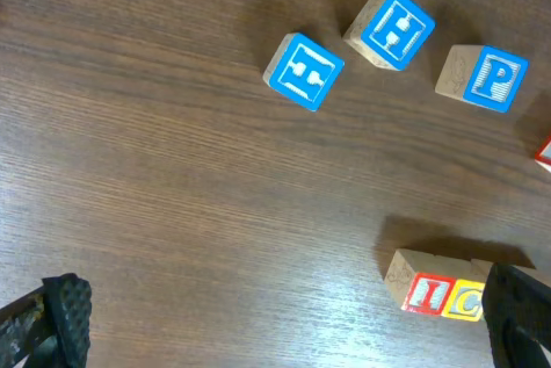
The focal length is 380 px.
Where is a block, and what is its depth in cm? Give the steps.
Pixel: (304, 67)
Opposite edges: (275, 53), (329, 87)
Apparent size = √((329 - 275)² + (87 - 53)²) = 64 px
Real size ≈ 3.3 cm
Distance from the camera = focal length × real size / apparent size = 380 × 3.3 / 64 = 19.6 cm
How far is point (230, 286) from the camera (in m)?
0.261
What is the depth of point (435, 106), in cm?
24.0
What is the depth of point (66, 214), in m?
0.232
